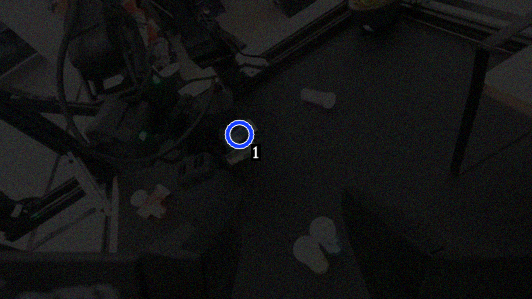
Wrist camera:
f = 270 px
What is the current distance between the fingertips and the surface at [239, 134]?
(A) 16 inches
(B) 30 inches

A

